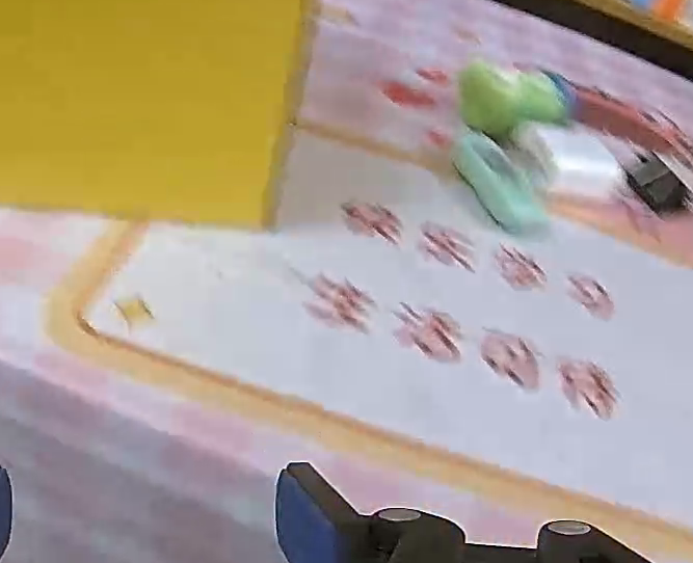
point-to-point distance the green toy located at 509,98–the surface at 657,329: 15.8 centimeters.
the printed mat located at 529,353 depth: 31.9 centimeters.
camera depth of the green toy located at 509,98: 43.5 centimeters.
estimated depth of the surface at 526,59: 59.6 centimeters.
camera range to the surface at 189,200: 31.7 centimeters.
